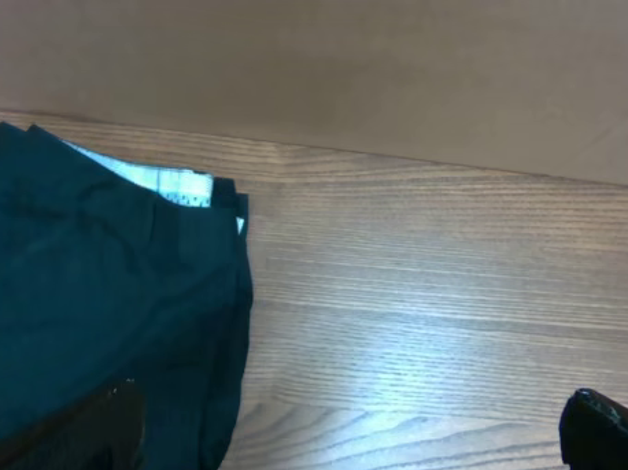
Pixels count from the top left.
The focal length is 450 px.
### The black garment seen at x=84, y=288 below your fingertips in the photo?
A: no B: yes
A: no

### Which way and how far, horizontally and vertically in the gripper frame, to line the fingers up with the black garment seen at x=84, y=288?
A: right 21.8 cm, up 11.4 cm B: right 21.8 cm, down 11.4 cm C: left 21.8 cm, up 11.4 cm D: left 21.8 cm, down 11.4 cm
D: left 21.8 cm, down 11.4 cm

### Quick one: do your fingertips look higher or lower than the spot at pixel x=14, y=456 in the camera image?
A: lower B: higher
B: higher

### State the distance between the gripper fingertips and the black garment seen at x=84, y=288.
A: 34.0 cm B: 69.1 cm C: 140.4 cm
A: 34.0 cm

